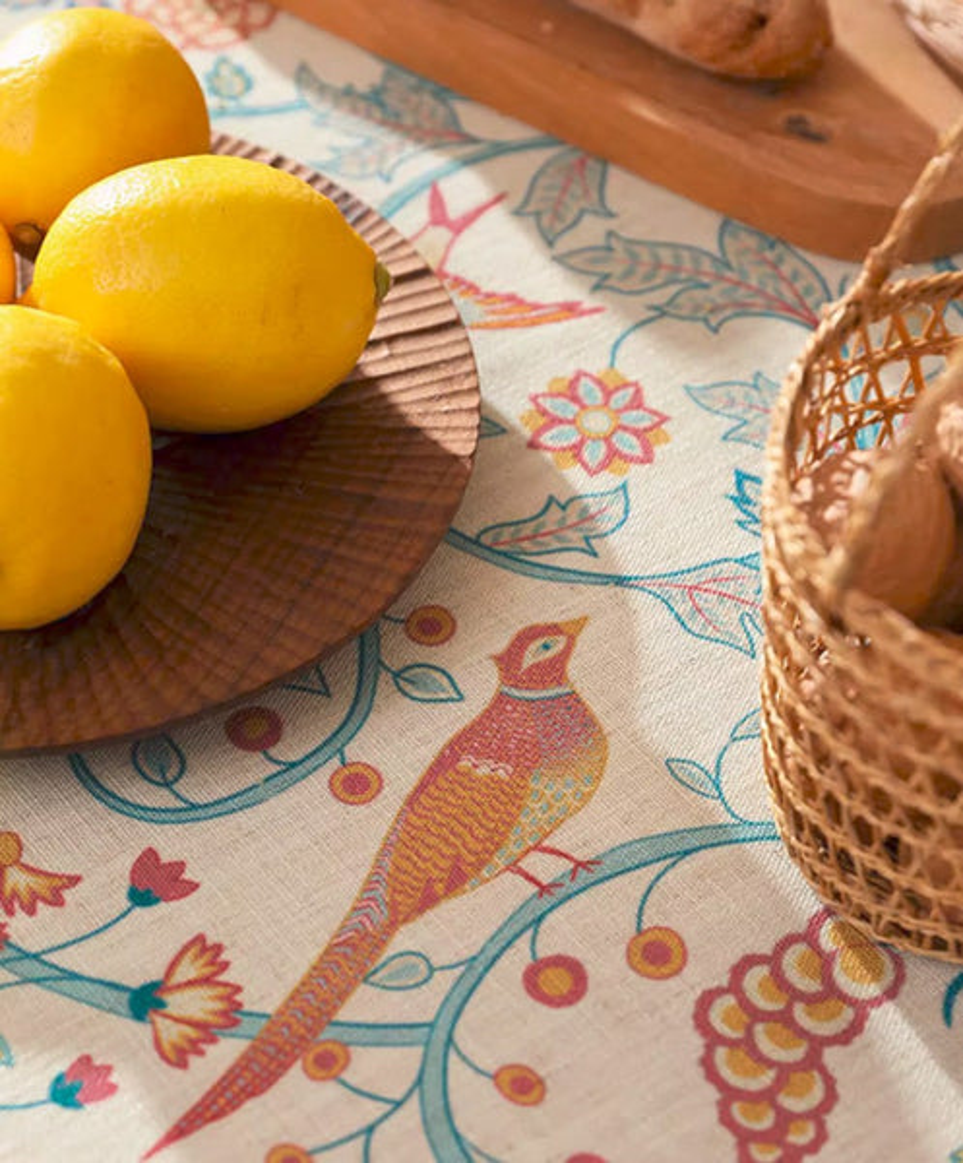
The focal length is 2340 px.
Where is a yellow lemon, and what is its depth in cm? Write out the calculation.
Position in the image: (216, 287)
Edges: (45, 241), (367, 334)
Apparent size = √((367 - 45)² + (334 - 241)²) = 335 px
True size ≈ 8.2 cm
Depth = focal length · true size / apparent size = 2340 · 8.2 / 335 = 57.3 cm
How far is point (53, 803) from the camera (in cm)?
56.1
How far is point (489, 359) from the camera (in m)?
0.682
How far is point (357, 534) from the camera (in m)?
0.595
